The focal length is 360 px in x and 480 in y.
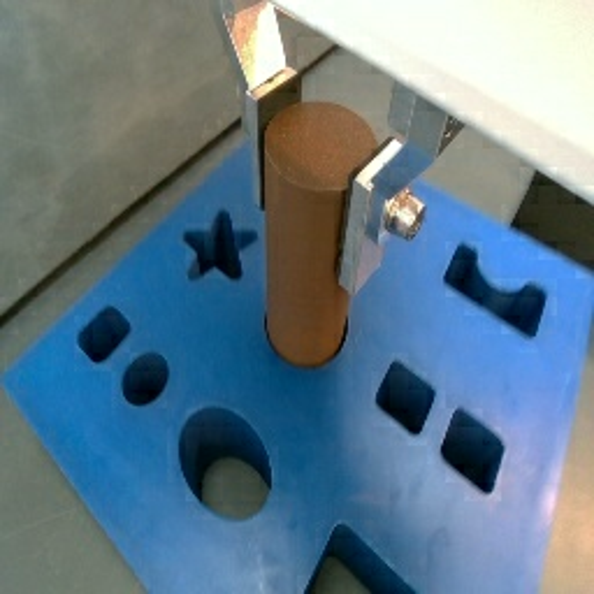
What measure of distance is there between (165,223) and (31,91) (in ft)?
0.501

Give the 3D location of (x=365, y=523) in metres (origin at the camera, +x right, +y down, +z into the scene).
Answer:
(0.030, 0.066, 0.143)

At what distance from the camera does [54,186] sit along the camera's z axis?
0.937 feet

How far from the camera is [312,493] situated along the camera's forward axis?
149mm

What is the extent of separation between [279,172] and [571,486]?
0.666ft

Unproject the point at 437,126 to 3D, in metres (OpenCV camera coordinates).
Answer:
(0.039, -0.035, 0.097)

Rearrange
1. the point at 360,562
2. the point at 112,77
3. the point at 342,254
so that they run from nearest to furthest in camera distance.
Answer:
the point at 342,254
the point at 360,562
the point at 112,77

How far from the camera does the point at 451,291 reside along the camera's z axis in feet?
0.650

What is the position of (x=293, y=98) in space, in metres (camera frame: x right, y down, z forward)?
(0.001, -0.059, 0.141)

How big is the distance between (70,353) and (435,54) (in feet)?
0.610

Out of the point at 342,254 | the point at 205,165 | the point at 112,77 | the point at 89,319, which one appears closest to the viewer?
the point at 342,254

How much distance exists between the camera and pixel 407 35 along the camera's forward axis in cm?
7.3

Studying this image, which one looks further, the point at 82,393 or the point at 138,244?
the point at 138,244

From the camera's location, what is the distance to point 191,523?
14.4cm

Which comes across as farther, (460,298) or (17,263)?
(17,263)

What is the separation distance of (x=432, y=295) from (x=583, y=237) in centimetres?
13.0

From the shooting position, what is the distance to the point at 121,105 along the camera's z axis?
0.314 m

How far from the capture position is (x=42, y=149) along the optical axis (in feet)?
0.916

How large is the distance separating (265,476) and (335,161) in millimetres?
120

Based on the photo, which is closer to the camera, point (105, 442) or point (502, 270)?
point (105, 442)

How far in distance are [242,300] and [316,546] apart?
9.8 centimetres

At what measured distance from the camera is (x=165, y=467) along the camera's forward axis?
0.506ft

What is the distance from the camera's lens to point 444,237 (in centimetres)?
21.8
